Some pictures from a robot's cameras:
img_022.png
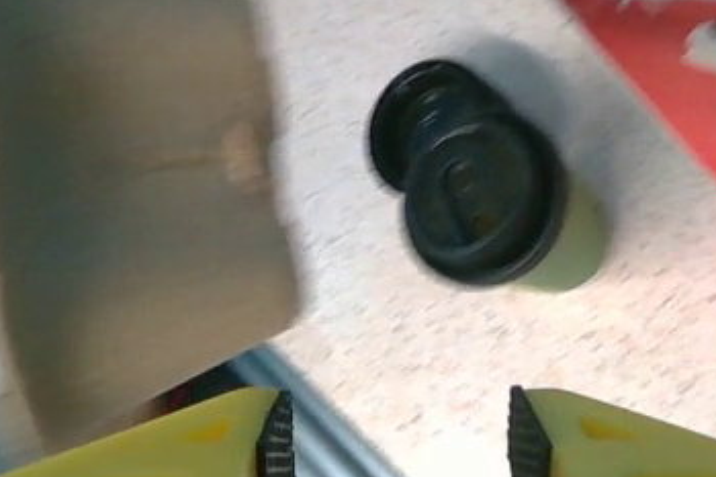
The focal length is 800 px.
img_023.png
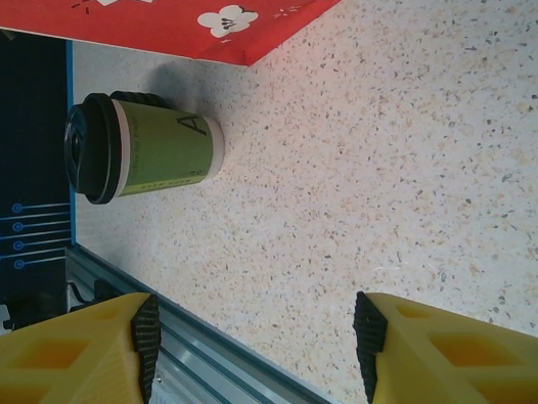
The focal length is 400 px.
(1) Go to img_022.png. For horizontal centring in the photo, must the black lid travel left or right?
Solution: left
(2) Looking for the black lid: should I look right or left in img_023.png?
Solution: left
